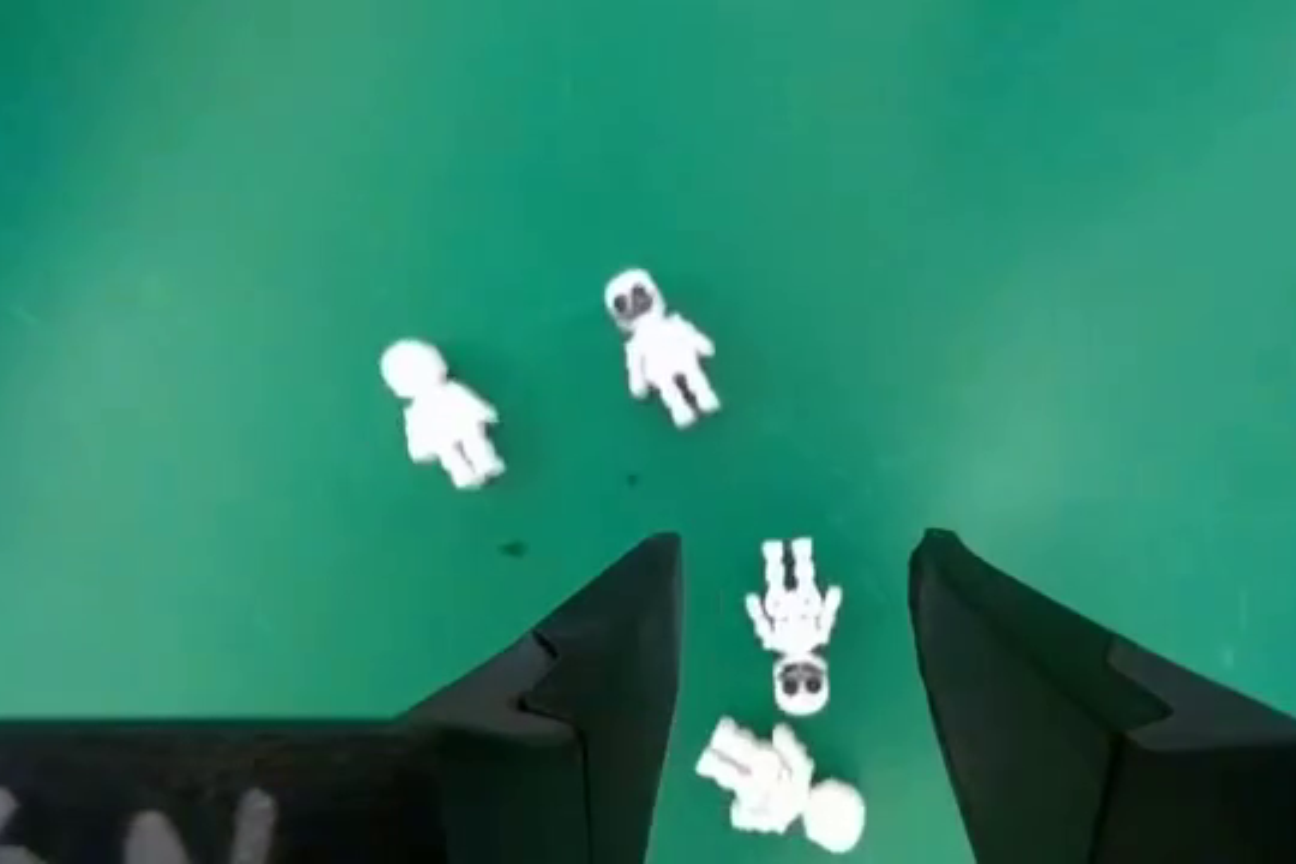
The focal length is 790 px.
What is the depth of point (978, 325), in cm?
17.5
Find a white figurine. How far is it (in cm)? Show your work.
Pixel: (670, 346)
Edge pixels: (645, 273), (687, 425)
Size in the image = √((687 - 645)² + (425 - 273)²) = 158 px
Actual size ≈ 3.6 cm
Distance = focal length · actual size / size in the image = 790 · 3.6 / 158 = 18.0 cm
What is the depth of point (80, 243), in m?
0.192
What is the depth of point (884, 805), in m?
0.164
